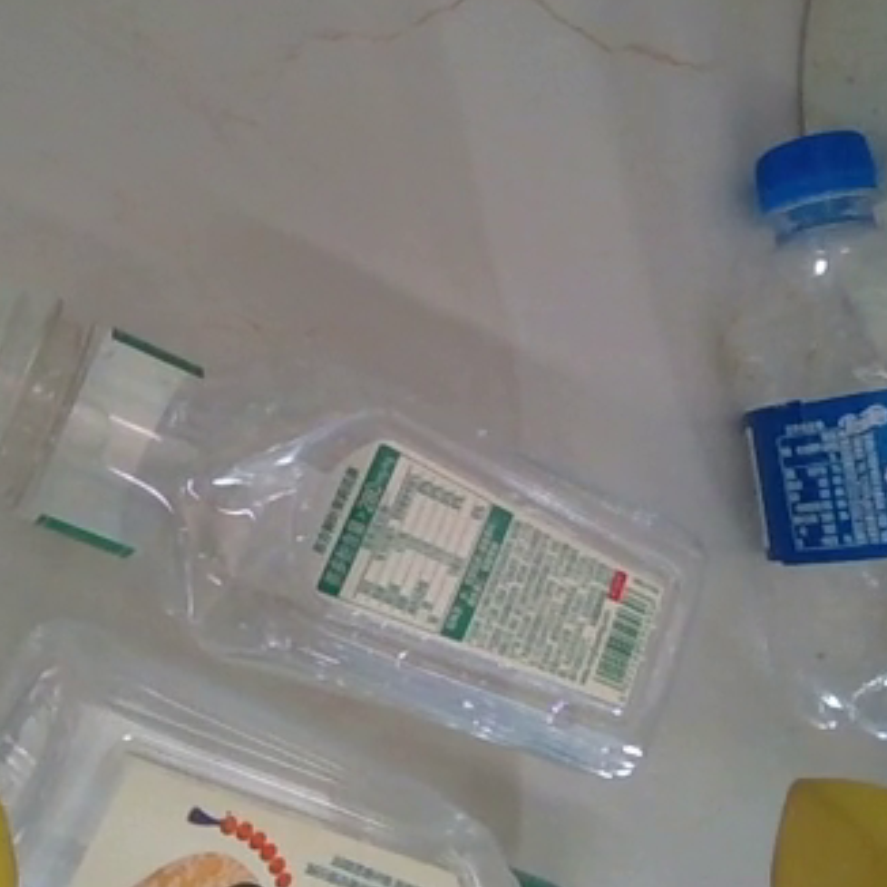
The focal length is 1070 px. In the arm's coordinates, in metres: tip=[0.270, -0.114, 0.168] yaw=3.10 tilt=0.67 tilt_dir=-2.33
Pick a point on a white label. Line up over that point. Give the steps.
White label: at (224, 882)
Going straight down, the gripper lands at: (126, 667)
Gap right in the picture ≈ 0.014 m
Gap up in the picture ≈ -0.035 m
Picture right, in the arm's axes = (cos(yaw), sin(yaw)) = (cos(3.10), sin(3.10)) = (-0.999, 0.042)
Picture up, in the arm's axes = (-sin(yaw), cos(yaw)) = (-0.042, -0.999)
Move = gap right × picture right + gap up × picture up = 0.014 × (-0.999, 0.042) + (-0.035) × (-0.042, -0.999) = (-0.013, 0.036) m
Target = tip + move = (0.270, -0.114) + (-0.013, 0.036) = (0.257, -0.078) m
Distance to move = √((-0.013)² + 0.036²) = 0.038 m
Already lined up (within 0.02 m)? 0.038 ≥ 0.02, so no
